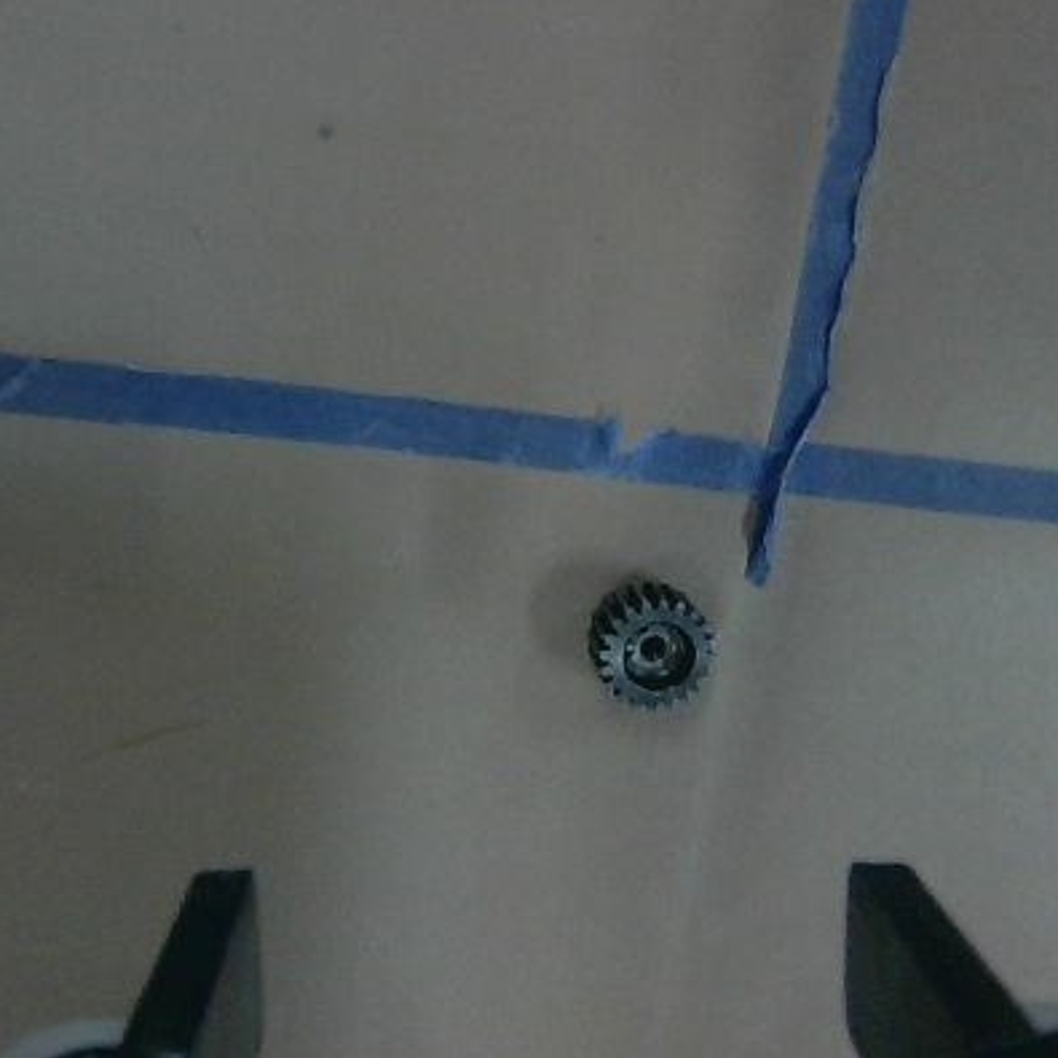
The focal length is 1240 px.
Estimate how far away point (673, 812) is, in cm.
24.1
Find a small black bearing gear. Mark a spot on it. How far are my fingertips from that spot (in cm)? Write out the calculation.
Where the fingertips would meet: at (548, 916), depth ≈ 16.0 cm
Small black bearing gear: at (649, 638), depth ≈ 22.7 cm
Ahead = object depth − fingertip depth = 22.7 − 16.0 = 6.7 cm
Right of the fingertips ≈ 2.4 cm
Down from the fingertips ≈ -2.7 cm
Straight-line distance = √(ahead² + right² + down²) = √(6.7² + 2.4² + (-2.7)²) = 7.6 cm
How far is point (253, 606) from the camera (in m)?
0.224
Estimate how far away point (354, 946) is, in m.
0.238
